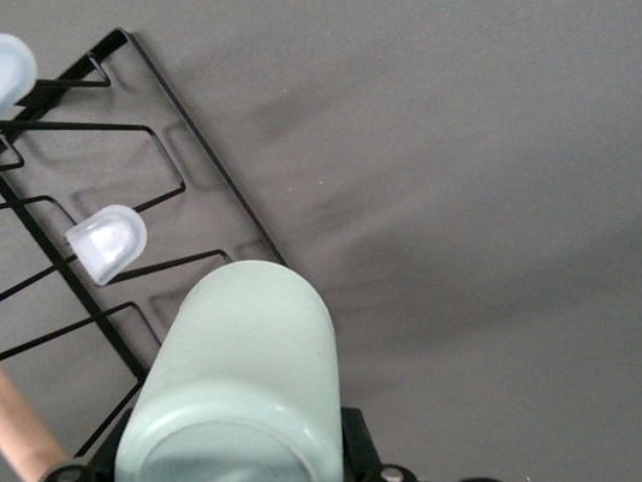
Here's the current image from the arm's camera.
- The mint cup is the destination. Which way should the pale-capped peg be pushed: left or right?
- right
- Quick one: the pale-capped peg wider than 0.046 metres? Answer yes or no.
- no
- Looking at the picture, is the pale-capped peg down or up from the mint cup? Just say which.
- up
